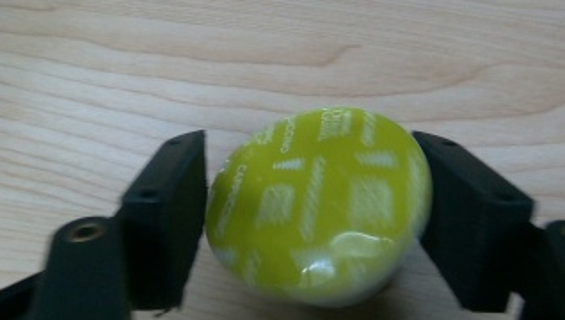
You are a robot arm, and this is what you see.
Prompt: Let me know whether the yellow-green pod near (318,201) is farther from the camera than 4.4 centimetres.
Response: Yep.

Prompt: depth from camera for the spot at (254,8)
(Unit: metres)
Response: 0.167 metres.

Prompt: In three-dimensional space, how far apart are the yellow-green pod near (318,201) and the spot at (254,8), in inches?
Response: 4.6 inches.

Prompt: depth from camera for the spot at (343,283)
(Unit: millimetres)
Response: 71 millimetres.

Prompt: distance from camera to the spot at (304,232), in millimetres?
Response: 75 millimetres.

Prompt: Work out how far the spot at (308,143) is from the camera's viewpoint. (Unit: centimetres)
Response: 8.7 centimetres.

